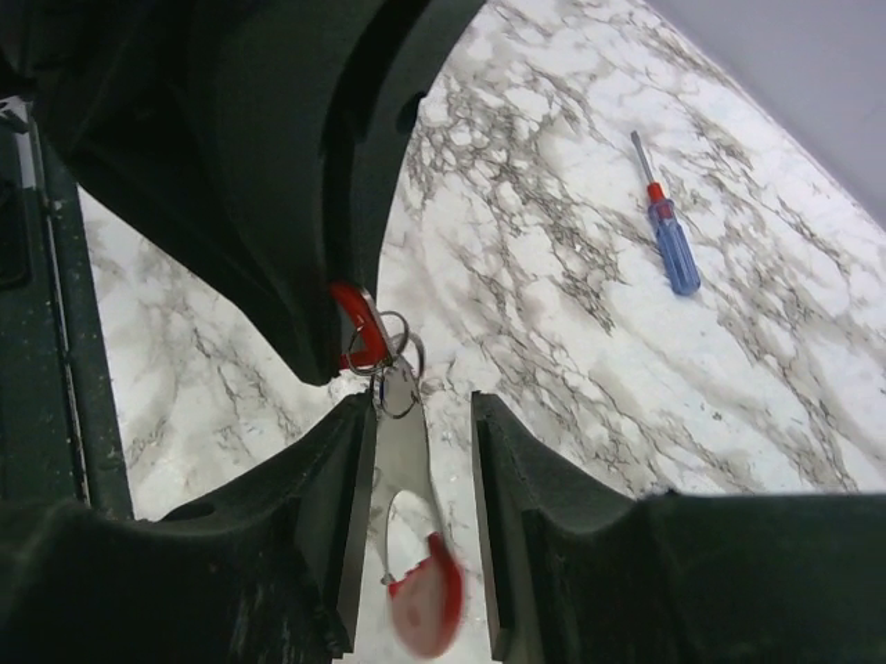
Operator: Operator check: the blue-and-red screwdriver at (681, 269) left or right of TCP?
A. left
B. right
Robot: B.
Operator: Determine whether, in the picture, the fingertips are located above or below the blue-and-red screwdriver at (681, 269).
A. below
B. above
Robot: A.
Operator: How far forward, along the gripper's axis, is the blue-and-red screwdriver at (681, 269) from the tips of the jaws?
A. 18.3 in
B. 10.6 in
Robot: B.
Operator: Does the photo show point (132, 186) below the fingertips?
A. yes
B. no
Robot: B.
